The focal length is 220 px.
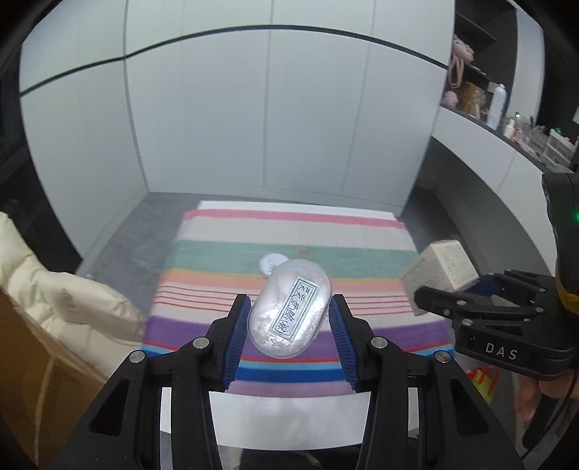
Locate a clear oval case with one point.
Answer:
[289, 308]

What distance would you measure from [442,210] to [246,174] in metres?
1.562

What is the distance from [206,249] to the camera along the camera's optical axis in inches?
17.81

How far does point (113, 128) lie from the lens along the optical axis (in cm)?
86.5

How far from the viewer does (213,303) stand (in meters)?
0.364

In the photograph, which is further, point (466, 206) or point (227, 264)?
point (466, 206)

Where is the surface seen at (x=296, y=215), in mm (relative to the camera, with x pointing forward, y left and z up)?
(553, -21, 72)

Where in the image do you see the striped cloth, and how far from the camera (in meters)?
[224, 253], 0.448 meters

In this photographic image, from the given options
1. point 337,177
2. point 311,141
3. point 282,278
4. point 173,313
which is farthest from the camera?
point 337,177

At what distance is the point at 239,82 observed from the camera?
0.881 m

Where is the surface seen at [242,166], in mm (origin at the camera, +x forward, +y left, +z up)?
(1234, 266, 459)

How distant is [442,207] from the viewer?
155.5 cm

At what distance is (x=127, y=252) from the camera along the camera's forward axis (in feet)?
3.268

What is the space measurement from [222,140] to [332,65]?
720mm

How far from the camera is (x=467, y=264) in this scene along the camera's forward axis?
145mm

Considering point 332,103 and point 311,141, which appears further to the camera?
point 311,141

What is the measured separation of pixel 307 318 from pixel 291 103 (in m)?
1.120

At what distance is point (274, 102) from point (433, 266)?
110.2 cm

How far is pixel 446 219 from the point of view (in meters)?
1.431
